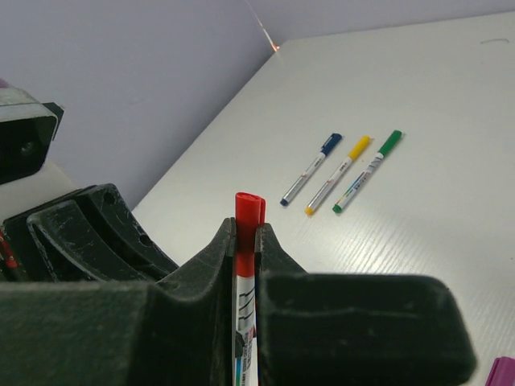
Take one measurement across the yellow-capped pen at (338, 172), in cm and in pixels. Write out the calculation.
True size ≈ 14.0 cm
Endpoints: (306, 213), (368, 137)
Apparent size = √((368 - 306)² + (213 - 137)²) = 98 px
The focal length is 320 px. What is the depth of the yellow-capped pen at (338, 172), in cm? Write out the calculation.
Depth = focal length · true size / apparent size = 320 · 14.0 / 98 = 45.7 cm
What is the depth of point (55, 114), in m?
0.162
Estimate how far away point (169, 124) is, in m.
0.754
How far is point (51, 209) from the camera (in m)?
0.153
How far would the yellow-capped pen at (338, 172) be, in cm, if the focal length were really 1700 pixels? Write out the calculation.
Depth = focal length · true size / apparent size = 1700 · 14.0 / 98 = 242.9 cm
